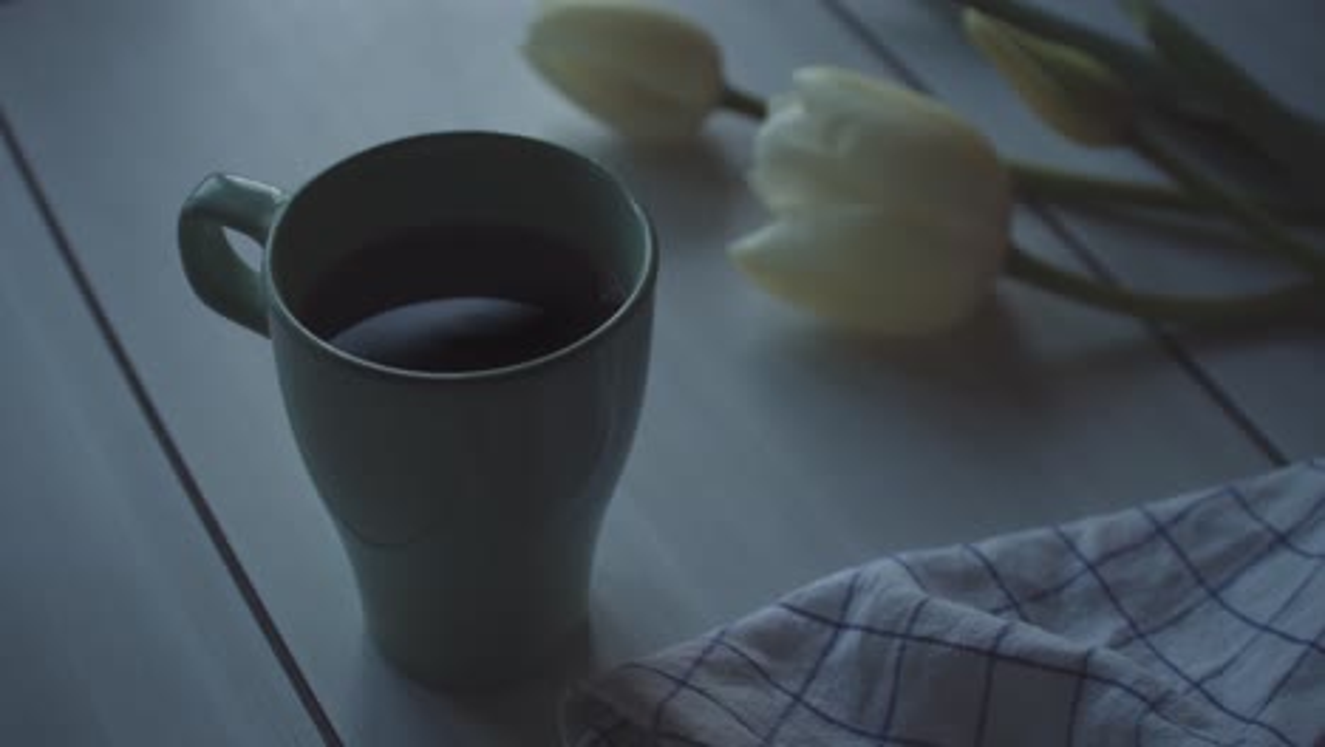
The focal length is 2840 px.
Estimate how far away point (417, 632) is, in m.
0.656
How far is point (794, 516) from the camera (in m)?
0.712
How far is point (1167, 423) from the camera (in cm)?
74.5
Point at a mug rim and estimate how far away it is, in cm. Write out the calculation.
Position in the image: (474, 374)
Edges: (264, 278), (658, 258)
Size in the image = sqrt((658 - 264)**2 + (278 - 258)**2) = 395 px
Physical size ~ 8.4 cm
Distance = focal length * physical size / size in the image = 2840 * 8.4 / 395 = 60.4 cm
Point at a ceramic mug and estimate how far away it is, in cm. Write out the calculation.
Position in the image: (462, 439)
Edges: (372, 151), (525, 672)
Size in the image = sqrt((525 - 372)**2 + (672 - 151)**2) = 543 px
Physical size ~ 12.0 cm
Distance = focal length * physical size / size in the image = 2840 * 12.0 / 543 = 62.8 cm
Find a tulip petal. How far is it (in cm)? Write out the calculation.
Position in the image: (876, 267)
Edges: (731, 256), (995, 273)
Size in the image = sqrt((995 - 731)**2 + (273 - 256)**2) = 265 px
Physical size ~ 6.8 cm
Distance = focal length * physical size / size in the image = 2840 * 6.8 / 265 = 72.9 cm
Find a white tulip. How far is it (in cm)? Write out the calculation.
Position in the image: (876, 207)
Edges: (771, 114), (983, 298)
Size in the image = sqrt((983 - 771)**2 + (298 - 114)**2) = 281 px
Physical size ~ 7.3 cm
Distance = focal length * physical size / size in the image = 2840 * 7.3 / 281 = 73.8 cm
